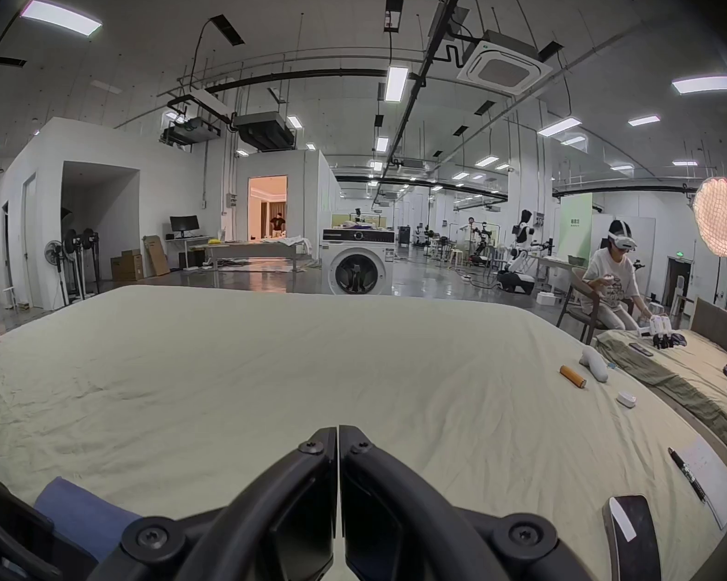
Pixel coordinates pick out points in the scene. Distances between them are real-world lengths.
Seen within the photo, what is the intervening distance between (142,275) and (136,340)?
211.85 inches

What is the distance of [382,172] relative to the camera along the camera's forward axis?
7.867m

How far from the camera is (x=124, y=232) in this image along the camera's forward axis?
12.881 feet

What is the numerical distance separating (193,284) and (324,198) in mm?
4612

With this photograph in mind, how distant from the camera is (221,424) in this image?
0.940 feet

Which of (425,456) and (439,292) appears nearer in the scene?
(425,456)

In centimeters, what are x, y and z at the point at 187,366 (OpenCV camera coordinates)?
(-33.8, 14.1, 41.5)

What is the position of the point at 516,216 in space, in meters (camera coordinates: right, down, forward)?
(4.095, -2.047, 6.163)

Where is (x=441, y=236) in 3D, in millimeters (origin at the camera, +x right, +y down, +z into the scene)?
(2385, -1662, 7726)

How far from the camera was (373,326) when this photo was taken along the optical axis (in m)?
0.694

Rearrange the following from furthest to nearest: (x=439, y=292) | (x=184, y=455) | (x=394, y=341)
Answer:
(x=439, y=292), (x=394, y=341), (x=184, y=455)

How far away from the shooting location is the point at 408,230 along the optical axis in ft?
25.407

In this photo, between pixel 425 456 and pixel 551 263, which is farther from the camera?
pixel 551 263

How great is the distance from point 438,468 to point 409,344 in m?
0.354

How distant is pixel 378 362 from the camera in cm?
50.1

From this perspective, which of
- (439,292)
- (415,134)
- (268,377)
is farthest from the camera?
(415,134)

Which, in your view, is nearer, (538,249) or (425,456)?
(425,456)

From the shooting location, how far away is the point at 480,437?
298mm

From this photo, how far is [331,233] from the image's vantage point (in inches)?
81.28

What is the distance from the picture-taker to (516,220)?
618.1 centimetres

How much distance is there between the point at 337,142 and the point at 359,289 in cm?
775.3

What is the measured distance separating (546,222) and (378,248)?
20.770 feet

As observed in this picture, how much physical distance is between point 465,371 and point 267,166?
7428 mm
